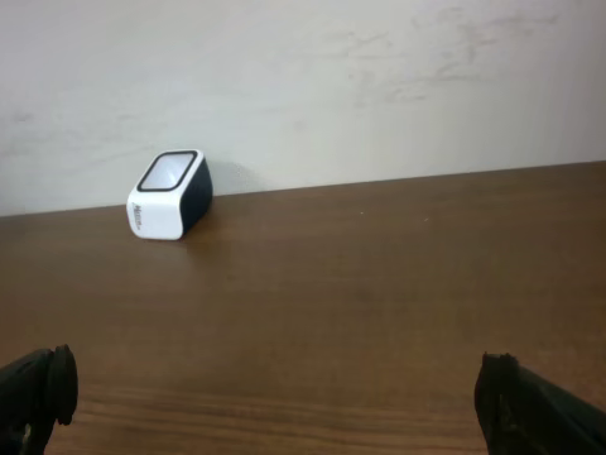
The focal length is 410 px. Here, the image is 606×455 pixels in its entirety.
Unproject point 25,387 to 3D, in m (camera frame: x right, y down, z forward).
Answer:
(-0.056, 0.032, 0.077)

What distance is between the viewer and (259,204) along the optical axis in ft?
2.024

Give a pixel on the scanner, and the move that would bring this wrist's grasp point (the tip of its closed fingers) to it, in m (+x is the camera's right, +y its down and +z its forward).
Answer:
(169, 196), offset (-0.167, -0.075, 0.433)

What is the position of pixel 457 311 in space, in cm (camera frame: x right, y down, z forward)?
(13.0, 7.1, 36.2)

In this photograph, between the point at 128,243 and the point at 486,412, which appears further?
the point at 128,243

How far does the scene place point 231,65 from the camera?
564 millimetres

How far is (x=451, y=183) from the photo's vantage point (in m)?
0.581

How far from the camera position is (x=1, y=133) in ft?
2.140

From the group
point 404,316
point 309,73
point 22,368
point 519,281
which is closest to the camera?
point 22,368

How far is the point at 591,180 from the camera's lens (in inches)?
21.14

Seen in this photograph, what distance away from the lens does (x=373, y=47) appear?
0.538 meters

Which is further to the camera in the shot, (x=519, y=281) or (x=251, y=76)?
(x=251, y=76)

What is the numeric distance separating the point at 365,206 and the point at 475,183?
0.152 metres

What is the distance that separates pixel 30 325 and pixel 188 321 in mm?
187

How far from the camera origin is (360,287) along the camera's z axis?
1.340 ft

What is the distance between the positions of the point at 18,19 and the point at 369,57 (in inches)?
20.09

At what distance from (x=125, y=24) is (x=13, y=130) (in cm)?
28.8

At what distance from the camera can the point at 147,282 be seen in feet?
1.527
